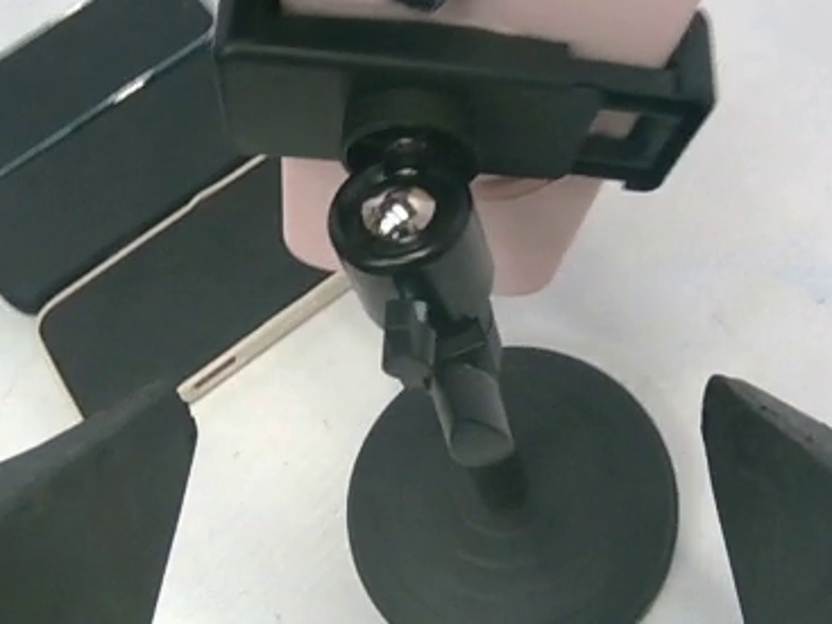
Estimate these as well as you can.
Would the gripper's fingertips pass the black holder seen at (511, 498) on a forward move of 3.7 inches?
yep
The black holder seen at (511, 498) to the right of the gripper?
yep
